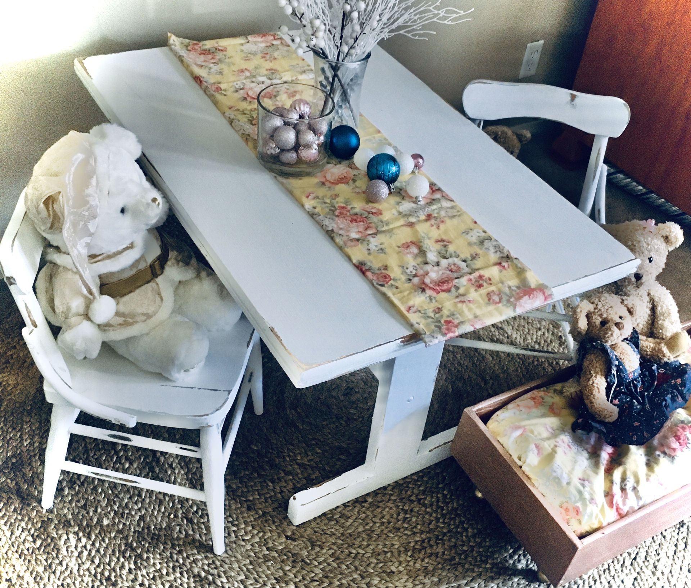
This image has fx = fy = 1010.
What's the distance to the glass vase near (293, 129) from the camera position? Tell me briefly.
Measured from the camera, the glass vase near (293, 129) is 174 centimetres away.
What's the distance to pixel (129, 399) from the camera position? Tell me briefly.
Measured from the camera, pixel (129, 399) is 170 centimetres away.
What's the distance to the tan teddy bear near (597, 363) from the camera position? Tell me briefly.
Measured from the camera, the tan teddy bear near (597, 363) is 190 centimetres away.
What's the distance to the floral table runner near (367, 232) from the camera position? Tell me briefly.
Measured from the camera, the floral table runner near (367, 232) is 169 centimetres away.
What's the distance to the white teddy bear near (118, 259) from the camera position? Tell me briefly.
Measured from the camera, the white teddy bear near (118, 259) is 174 centimetres away.
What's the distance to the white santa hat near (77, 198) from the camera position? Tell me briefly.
Measured from the camera, the white santa hat near (77, 198) is 161 centimetres away.
